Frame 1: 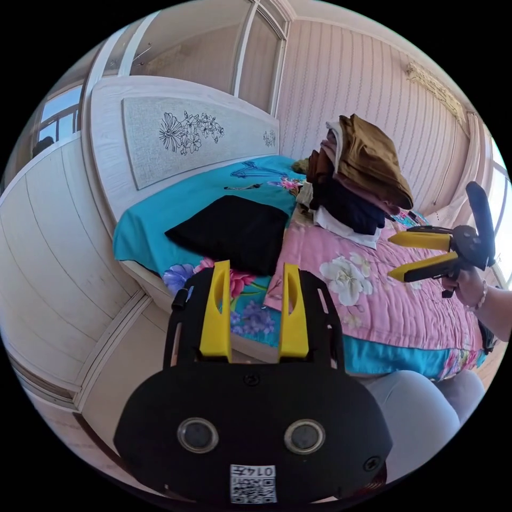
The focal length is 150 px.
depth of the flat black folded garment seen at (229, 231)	37.5 centimetres
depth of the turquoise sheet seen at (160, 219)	39.4 centimetres
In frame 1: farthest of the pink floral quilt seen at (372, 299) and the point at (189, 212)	The point at (189, 212)
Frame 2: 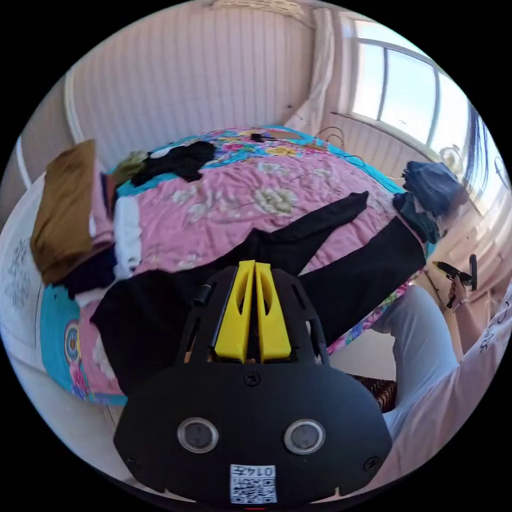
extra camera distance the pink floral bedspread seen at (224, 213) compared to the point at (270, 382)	47.8 centimetres
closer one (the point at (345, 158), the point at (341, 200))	The point at (341, 200)
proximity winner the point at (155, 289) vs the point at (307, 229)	The point at (155, 289)
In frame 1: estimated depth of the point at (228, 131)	74.2 centimetres
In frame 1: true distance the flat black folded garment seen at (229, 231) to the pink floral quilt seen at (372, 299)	39.3 centimetres
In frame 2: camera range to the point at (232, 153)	88.4 centimetres
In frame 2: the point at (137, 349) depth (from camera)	25.2 centimetres
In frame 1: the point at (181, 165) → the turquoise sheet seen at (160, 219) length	36.1 centimetres
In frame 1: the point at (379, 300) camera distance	28.7 centimetres
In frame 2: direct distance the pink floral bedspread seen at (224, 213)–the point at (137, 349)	49.9 centimetres
